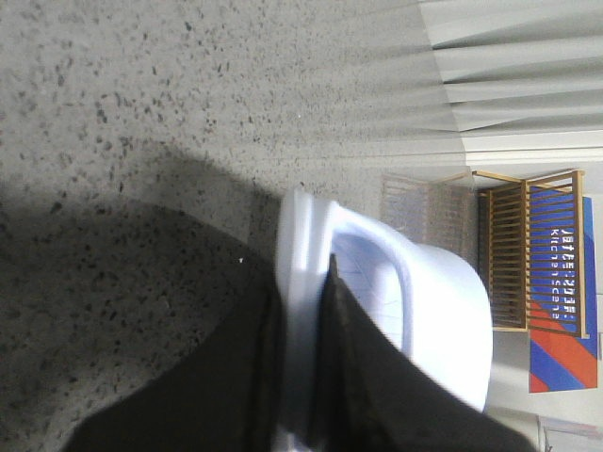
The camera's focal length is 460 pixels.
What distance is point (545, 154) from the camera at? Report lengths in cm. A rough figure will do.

It's roughly 110 cm from the lens.

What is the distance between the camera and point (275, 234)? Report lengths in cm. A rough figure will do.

I'd say 22 cm.

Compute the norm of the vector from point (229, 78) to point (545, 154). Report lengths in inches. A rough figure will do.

Best guess: 43 in.

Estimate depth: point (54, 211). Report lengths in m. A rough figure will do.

That's 0.11 m.

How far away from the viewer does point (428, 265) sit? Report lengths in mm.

The depth is 172 mm.

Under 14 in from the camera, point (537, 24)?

No

